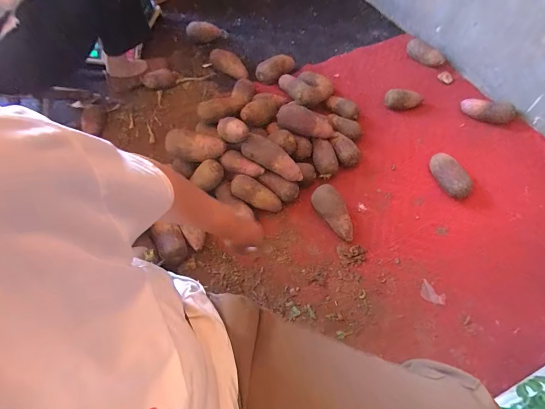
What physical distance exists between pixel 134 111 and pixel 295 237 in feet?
2.336

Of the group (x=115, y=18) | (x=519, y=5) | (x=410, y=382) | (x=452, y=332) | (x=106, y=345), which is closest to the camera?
(x=106, y=345)

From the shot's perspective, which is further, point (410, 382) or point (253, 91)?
point (253, 91)

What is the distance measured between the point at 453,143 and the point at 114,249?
41.79 inches

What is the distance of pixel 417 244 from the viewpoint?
2.848 ft

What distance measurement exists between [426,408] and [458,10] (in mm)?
1238

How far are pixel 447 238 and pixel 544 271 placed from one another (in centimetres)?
25.5

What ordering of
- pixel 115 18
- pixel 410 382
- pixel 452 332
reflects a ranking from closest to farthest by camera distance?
pixel 410 382, pixel 452 332, pixel 115 18

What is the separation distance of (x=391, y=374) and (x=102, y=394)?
30.1 centimetres

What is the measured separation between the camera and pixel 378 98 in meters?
1.140

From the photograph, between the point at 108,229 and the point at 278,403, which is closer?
the point at 108,229

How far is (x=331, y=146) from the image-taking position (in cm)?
95.5

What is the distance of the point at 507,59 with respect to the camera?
97.7cm

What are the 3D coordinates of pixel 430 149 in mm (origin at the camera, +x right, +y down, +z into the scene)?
(510, -177, 1000)

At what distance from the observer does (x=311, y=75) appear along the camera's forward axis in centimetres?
108.7

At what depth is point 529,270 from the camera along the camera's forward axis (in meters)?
0.822

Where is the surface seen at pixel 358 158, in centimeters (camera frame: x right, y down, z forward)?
(26.2, -14.0, 95.3)

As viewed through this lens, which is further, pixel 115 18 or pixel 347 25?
pixel 347 25

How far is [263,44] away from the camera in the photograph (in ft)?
4.220

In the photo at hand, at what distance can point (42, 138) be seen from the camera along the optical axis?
174 millimetres

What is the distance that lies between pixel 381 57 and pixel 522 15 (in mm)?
441

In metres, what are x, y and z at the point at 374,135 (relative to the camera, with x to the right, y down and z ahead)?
(0.346, -0.231, 1.052)

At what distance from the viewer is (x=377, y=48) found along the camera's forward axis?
123.5cm
